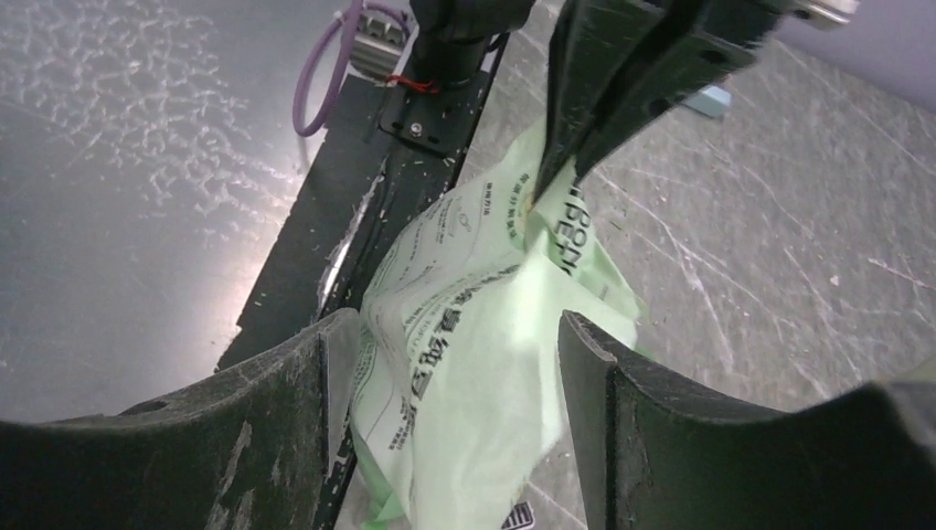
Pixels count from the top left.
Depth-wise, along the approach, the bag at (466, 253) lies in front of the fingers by 91 millimeters.
